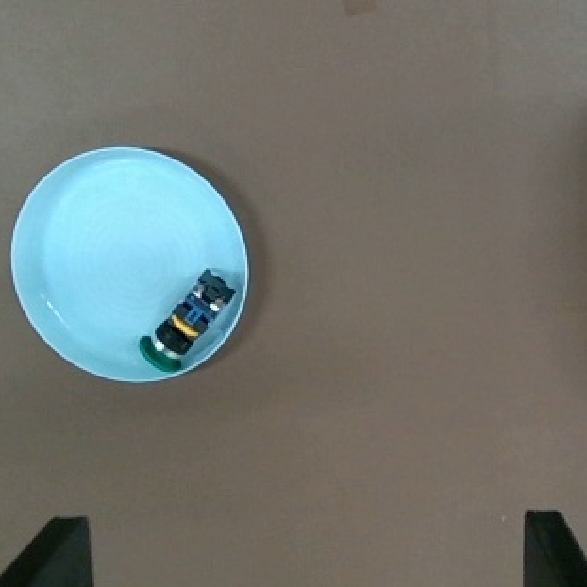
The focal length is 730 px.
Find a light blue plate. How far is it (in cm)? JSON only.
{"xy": [119, 227], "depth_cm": 57.4}
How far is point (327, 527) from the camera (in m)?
0.61
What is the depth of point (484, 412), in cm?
58.8
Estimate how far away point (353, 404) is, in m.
0.59
